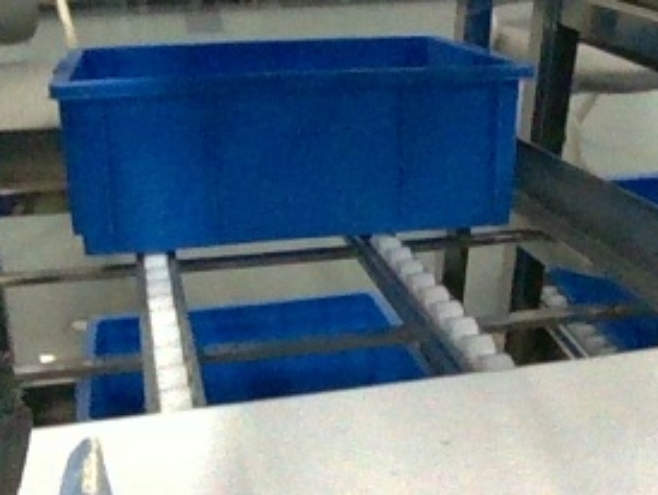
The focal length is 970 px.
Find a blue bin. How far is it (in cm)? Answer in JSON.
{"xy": [428, 152], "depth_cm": 93.7}
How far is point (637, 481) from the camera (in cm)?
48.8
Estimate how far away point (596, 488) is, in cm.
48.4
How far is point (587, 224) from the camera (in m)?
0.987
